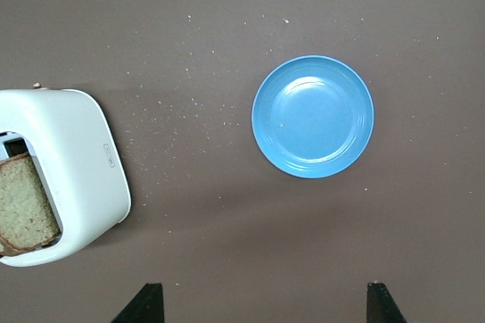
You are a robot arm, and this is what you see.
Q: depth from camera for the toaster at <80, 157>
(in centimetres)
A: ~46.3 centimetres
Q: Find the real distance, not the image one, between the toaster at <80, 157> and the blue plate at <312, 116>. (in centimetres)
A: ~34.6 centimetres
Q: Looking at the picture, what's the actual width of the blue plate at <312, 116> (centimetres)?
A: ~19.8 centimetres
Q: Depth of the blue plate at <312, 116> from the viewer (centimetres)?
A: ~57.5 centimetres
